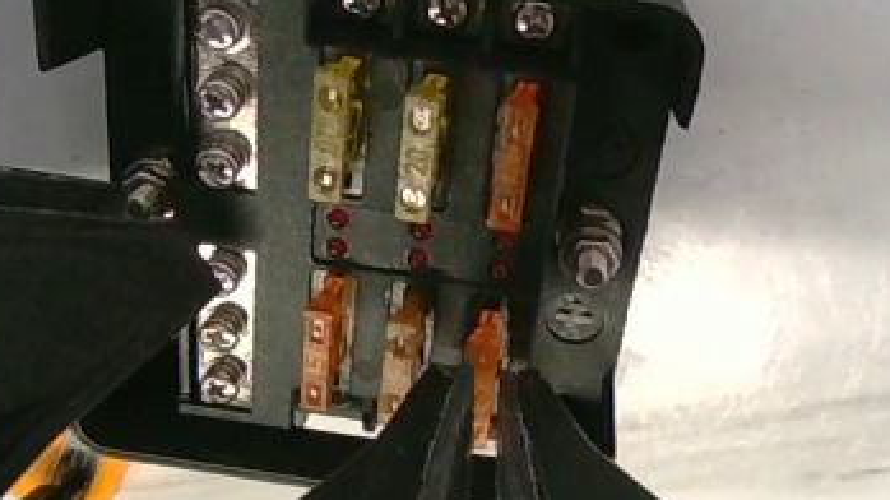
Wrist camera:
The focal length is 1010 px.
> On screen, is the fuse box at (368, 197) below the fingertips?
no
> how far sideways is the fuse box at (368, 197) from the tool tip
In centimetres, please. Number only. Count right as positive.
-1.4
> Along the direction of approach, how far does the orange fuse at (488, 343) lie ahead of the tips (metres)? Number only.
0.009
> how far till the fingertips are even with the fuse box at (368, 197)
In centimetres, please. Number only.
2.1
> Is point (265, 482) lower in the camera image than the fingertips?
yes
